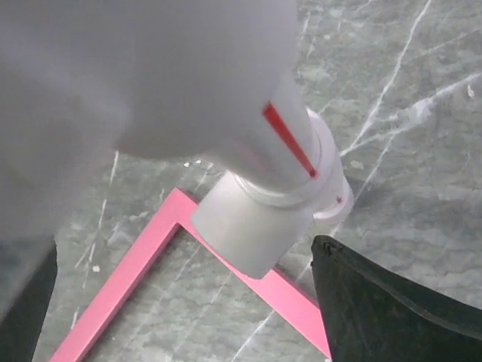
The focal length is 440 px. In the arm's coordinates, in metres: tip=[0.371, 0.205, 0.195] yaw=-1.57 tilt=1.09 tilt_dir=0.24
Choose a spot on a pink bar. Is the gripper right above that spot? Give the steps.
Pink bar: at (274, 289)
Where the gripper would land: (297, 254)
Error right in the picture ≈ -0.012 m
Error up in the picture ≈ -0.023 m
Picture right, in the arm's axes = (cos(yaw), sin(yaw)) = (cos(-1.57), sin(-1.57)) = (0.001, -1.000)
Picture up, in the arm's axes = (-sin(yaw), cos(yaw)) = (1.000, 0.001)
Move = error right × picture right + error up × picture up = -0.012 × (0.001, -1.000) + (-0.023) × (1.000, 0.001) = (-0.023, 0.012) m
Target = tip + move = (0.371, 0.205) + (-0.023, 0.012) = (0.348, 0.217) m
Distance to move = √((-0.023)² + 0.012²) = 0.026 m
Lined up (within 0.02 m)? 0.026 ≥ 0.02, so no
